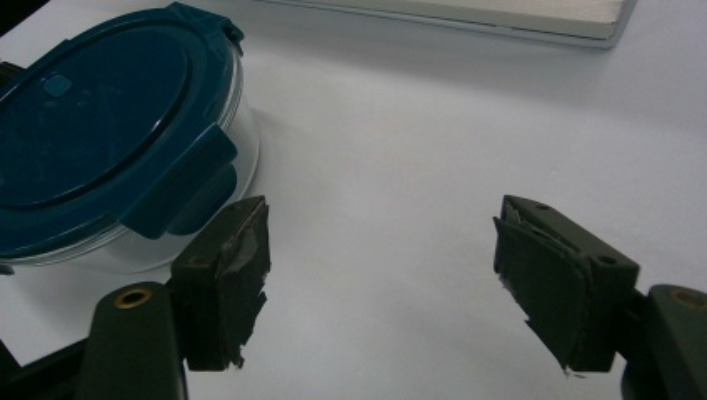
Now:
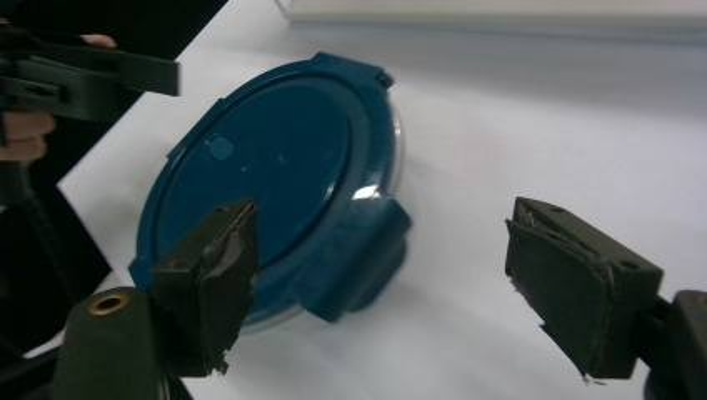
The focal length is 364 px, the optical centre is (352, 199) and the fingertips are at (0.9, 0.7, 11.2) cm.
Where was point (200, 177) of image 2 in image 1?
[30, 112]
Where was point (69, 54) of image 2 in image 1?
out of view
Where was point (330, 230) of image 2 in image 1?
[153, 156]
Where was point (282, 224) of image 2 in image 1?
[108, 152]
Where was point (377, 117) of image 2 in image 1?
[217, 61]
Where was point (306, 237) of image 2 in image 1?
[130, 164]
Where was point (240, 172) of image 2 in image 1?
[75, 106]
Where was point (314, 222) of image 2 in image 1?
[138, 151]
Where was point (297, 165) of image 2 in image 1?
[132, 101]
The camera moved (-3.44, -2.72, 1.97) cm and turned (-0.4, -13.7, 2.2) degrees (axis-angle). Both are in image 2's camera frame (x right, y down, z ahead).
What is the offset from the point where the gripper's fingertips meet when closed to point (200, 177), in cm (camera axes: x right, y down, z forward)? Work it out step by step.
In image 1: (30, 112)
Lens distortion: small
Without the rotation = (30, 112) rotated by (0.4, 13.7, -2.2) degrees = (157, 132)
Parallax in y = 132 - 177 = -45 px
Pixels from centre = 132 - 199 = -67 px
Depth = (focal length · move down - pixels from centre · move ahead) / parallax = (364 · (-2.72) - (-67) · 1.97) / (-45) = (-990.08 - (-131.99)) / (-45) = -858.09 / (-45) = 19.1 cm
Right of the camera = (x - centre x) · depth / focal length = (200 - 352) · 19.1 / 364 = -8.0 cm
Down from the camera = (y - centre y) · depth / focal length = (177 - 199) · 19.1 / 364 = -1.2 cm
Offset = (right, down, depth) - fingertips = (-8.0, -1.2, 19.1) - (0.9, 0.7, 11.2) = (-8.9, -1.9, 7.9) cm
Between the fingers? no
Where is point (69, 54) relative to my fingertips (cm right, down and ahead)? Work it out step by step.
In image 1: out of view, so can't triangulate
Depth by eye ≈ 22.8 cm
Right of the camera ≈ -18.0 cm
Down from the camera ≈ -9.2 cm
Offset = (right, down, depth) - fingertips = (-18.0, -9.2, 22.8) - (0.9, 0.7, 11.2) = (-18.9, -9.9, 11.6) cm
Between the fingers? no
